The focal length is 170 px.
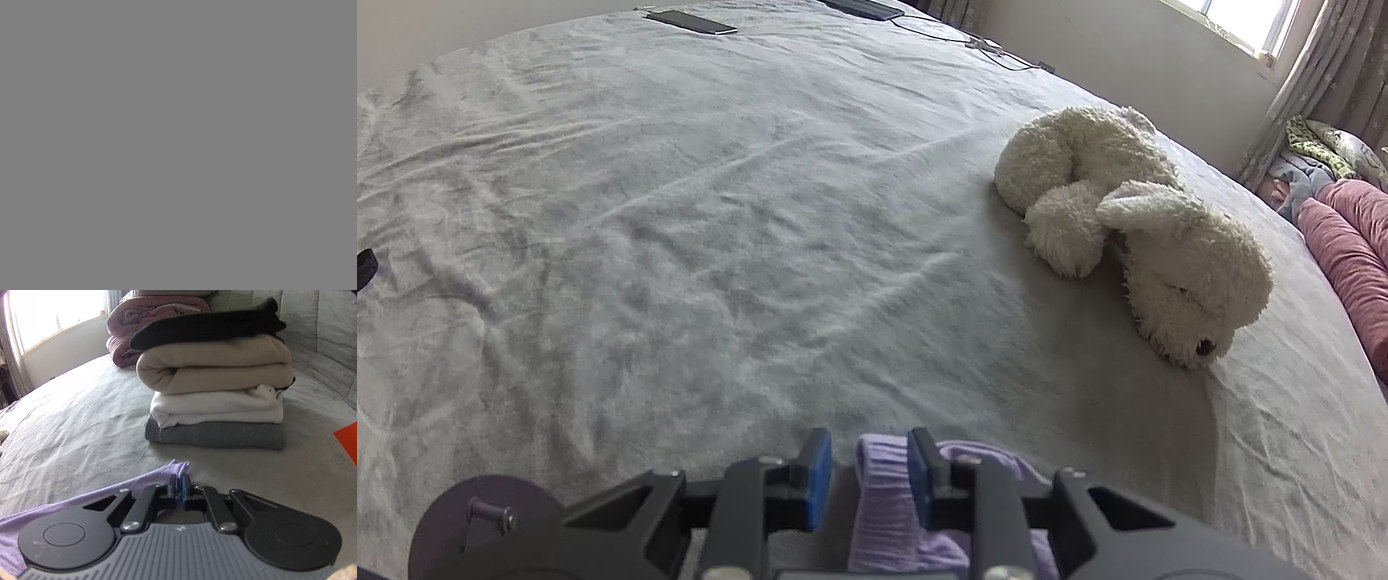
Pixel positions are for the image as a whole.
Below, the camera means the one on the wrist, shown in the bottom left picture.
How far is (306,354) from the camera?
31.8cm

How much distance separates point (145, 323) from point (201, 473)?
0.684 m

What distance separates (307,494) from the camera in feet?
0.450

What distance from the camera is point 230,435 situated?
20.4cm

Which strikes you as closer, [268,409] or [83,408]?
[268,409]

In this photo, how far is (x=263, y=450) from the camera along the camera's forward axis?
20.0 centimetres

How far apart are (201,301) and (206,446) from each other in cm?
76.5

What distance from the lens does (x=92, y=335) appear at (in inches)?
65.80

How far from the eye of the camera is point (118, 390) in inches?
16.65

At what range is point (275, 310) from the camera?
0.378 ft

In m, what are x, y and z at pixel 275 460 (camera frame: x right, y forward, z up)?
(0.120, 0.184, -0.029)

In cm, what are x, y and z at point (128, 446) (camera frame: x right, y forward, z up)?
(-7.8, 24.3, -1.3)

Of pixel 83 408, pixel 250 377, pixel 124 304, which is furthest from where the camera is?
pixel 124 304

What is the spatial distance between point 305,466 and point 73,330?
2.563 metres

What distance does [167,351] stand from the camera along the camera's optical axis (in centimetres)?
16.9

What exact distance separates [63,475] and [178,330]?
0.263 m

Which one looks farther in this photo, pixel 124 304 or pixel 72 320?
pixel 72 320
